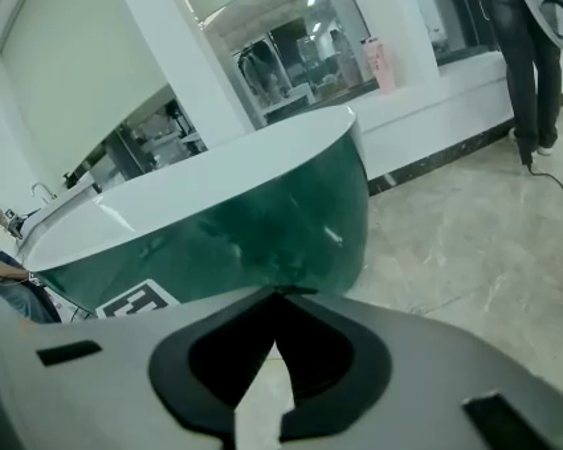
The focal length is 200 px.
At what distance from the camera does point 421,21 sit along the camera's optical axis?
0.453 meters

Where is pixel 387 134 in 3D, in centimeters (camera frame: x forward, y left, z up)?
(76.6, -47.1, 38.3)

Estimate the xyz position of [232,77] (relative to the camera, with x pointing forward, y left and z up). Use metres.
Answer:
(0.961, 0.290, 0.856)

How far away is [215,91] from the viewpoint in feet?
2.303

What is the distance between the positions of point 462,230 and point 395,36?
0.859m

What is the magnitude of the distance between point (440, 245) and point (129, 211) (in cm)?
137.9

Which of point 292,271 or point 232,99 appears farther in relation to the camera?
point 232,99

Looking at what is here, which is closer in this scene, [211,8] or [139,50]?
[211,8]

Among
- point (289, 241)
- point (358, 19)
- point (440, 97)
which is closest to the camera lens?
point (289, 241)

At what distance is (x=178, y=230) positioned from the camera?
320mm

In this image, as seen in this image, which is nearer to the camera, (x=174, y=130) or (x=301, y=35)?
(x=301, y=35)

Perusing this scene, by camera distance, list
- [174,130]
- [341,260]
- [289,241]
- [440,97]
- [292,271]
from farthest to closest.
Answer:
[174,130] → [440,97] → [341,260] → [292,271] → [289,241]

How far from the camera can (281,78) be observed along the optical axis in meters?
0.973

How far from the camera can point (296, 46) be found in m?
0.856

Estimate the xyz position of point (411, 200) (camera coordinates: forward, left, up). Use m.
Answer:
(0.805, -0.576, 0.092)

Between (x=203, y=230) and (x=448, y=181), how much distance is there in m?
1.009

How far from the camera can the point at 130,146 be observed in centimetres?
120.8

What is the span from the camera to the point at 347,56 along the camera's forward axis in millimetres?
869

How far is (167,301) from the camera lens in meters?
0.162

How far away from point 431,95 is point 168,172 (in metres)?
1.255

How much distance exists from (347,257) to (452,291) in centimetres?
34.6

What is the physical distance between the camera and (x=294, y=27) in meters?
0.783

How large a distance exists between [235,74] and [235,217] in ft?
3.548
